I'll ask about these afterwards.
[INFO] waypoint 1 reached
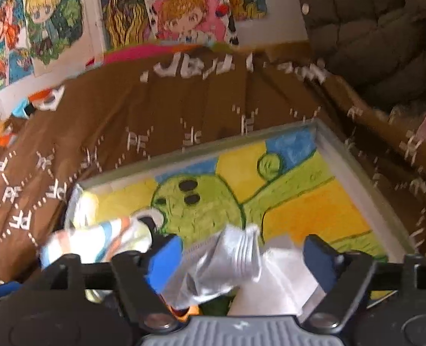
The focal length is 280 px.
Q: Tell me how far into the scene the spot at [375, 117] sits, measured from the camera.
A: 314 mm
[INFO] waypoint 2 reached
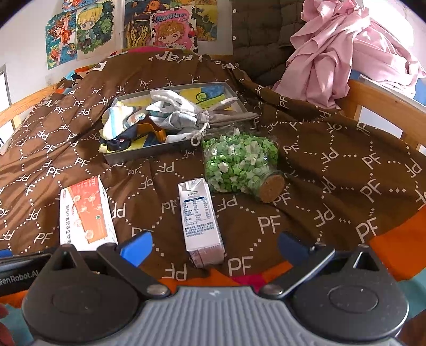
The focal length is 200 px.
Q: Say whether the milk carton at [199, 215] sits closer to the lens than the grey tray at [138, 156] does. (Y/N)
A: Y
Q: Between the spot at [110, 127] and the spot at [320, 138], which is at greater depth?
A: the spot at [110, 127]
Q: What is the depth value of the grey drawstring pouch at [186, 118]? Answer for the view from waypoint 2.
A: 399 mm
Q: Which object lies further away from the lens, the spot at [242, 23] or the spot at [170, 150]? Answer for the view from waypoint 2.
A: the spot at [242, 23]
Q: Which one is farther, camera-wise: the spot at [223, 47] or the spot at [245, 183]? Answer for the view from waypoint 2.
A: the spot at [223, 47]
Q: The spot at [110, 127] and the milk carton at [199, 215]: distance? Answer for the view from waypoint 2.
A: 306 mm
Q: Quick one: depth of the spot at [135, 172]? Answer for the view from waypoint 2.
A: 361 mm
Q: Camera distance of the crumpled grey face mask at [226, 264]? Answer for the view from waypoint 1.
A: 187 mm
